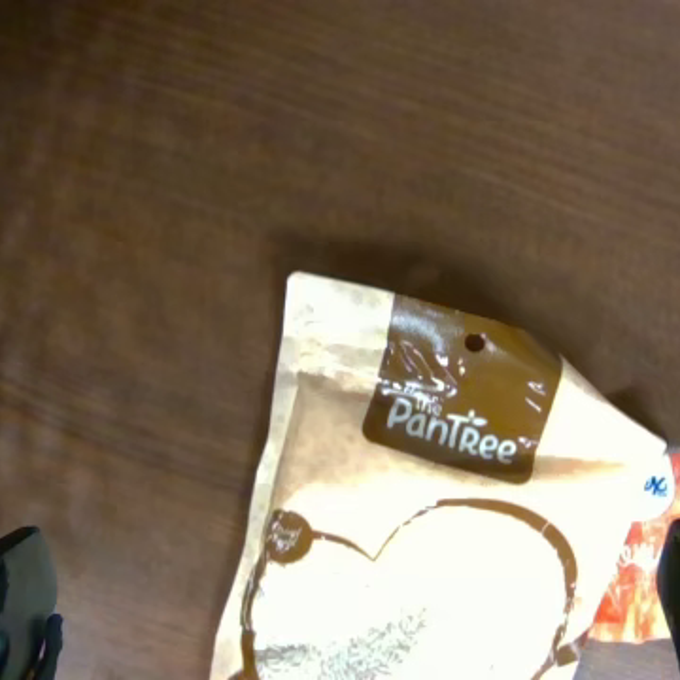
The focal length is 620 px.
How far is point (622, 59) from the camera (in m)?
0.274
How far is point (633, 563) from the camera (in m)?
0.242
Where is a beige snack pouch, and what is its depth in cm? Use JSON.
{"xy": [454, 469], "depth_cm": 24.6}
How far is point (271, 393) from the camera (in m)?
0.273
